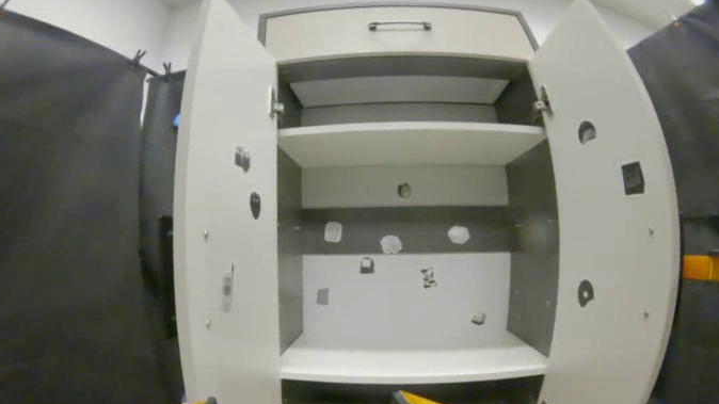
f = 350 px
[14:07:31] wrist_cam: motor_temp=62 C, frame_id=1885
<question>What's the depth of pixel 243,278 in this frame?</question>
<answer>~36.6 cm.</answer>
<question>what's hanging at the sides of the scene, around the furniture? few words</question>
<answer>Black sheets or curtains</answer>
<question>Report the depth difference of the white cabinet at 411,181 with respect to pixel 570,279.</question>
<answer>~34.1 cm.</answer>
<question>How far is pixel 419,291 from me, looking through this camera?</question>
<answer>~71.8 cm.</answer>
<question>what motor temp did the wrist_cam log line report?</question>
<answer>The log line reported a motor temp of 62 C.</answer>
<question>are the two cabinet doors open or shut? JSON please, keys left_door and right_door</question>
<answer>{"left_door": "open", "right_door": "open"}</answer>
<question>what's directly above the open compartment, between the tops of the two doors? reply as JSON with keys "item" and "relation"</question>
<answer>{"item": "drawer front with a bar handle", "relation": "above the open compartment"}</answer>
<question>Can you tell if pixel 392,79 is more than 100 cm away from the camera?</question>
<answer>Nope.</answer>
